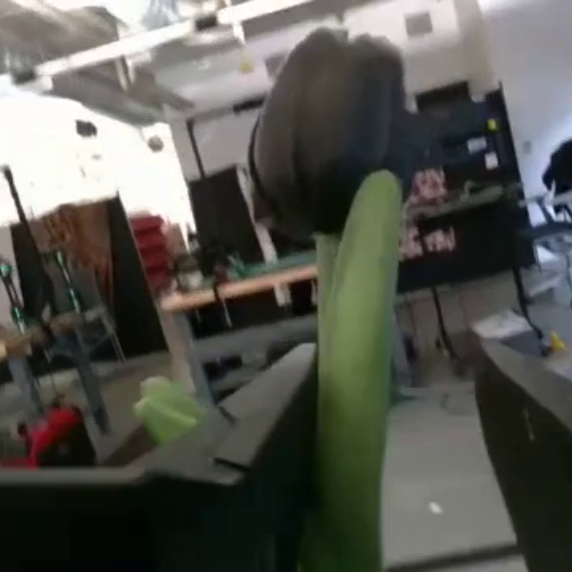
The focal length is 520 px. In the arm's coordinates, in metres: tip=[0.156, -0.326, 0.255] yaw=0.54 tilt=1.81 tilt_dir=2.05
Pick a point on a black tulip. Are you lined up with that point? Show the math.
Black tulip: pixel (323, 135)
Where the gripper would land if lowered vertically: (396, 370)
Offset right in the image: about -0.002 m
Offset up in the image: about 0.000 m
Image right, in the arm's axes = (cos(yaw), sin(yaw)) = (cos(0.54), sin(0.54)) = (0.858, 0.514)
Image up, in the arm's axes = (-sin(yaw), cos(yaw)) = (-0.514, 0.858)
Move = offset right * image right + offset up * image up = -0.002 * (0.858, 0.514) + 0.000 * (-0.514, 0.858) = (-0.002, -0.001) m
Goal = tip + move = (0.156, -0.326) + (-0.002, -0.001) = (0.154, -0.327) m
Distance to move = sqrt((-0.002)^2 + (-0.001)^2) = 0.002 m
Lined up (within 0.02 m)? 0.002 < 0.02, so yes
